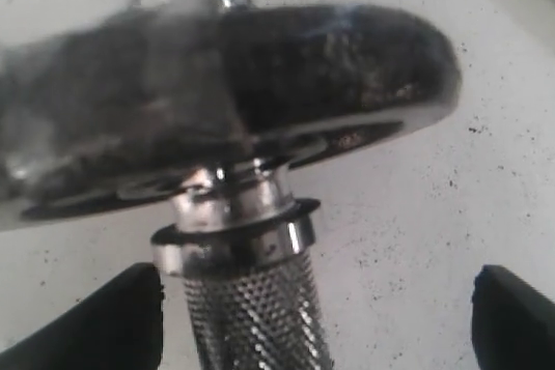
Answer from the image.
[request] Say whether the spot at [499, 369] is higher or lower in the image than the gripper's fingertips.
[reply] lower
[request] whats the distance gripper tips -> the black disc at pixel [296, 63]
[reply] 8 cm
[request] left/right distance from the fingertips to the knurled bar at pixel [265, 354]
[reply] left: 1 cm
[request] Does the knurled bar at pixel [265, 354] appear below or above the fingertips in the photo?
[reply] below
